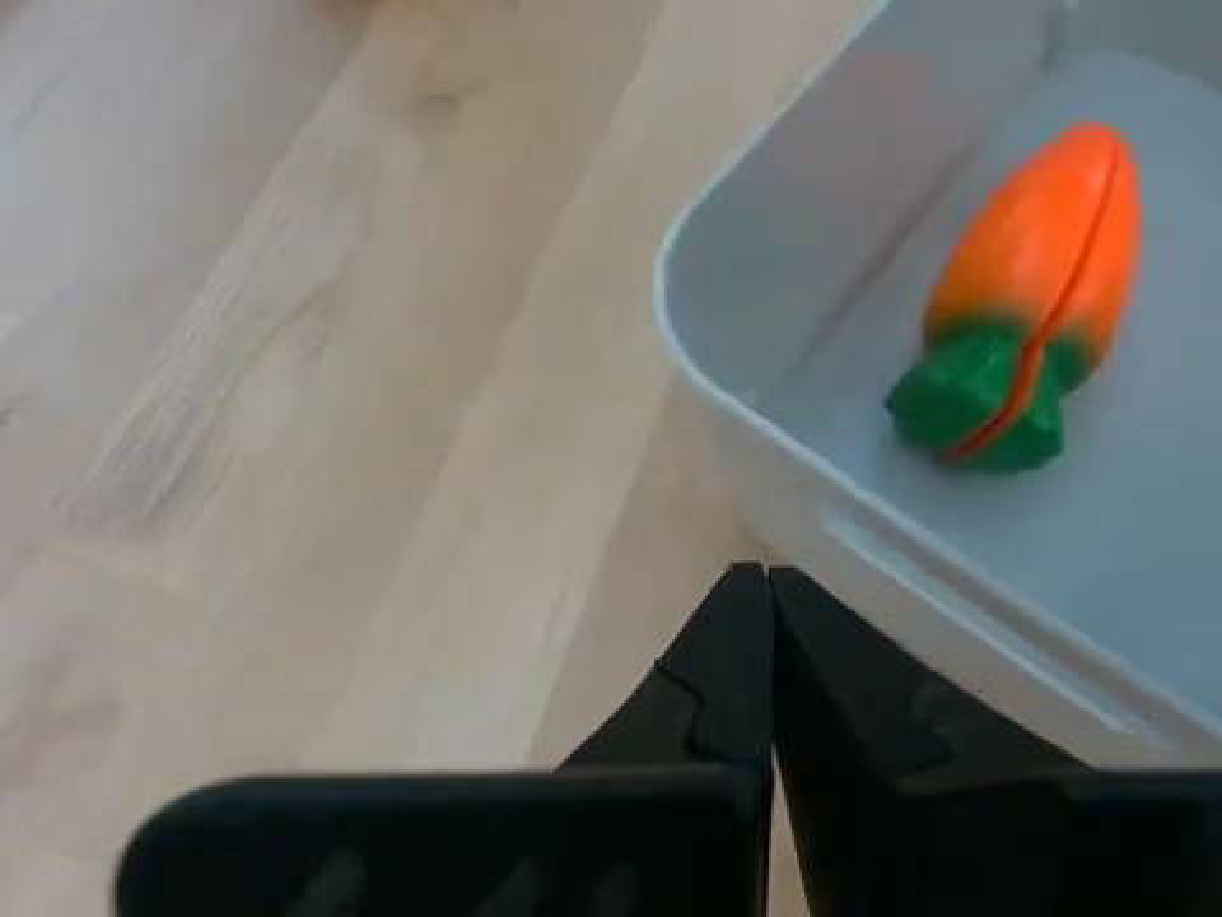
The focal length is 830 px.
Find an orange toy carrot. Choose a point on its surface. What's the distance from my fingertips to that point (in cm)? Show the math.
Where the fingertips would meet: pixel (775, 611), depth ≈ 11.0 cm
Orange toy carrot: pixel (1029, 296), depth ≈ 17.3 cm
Ahead = object depth - fingertip depth = 17.3 - 11.0 = 6.3 cm
Right of the fingertips ≈ 5.9 cm
Down from the fingertips ≈ -5.5 cm
Total distance = √(ahead² + right² + down²) = √(6.3² + 5.9² + (-5.5)²) = 10.2 cm
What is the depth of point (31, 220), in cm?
24.8
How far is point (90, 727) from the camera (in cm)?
18.5
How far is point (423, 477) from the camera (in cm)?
20.2
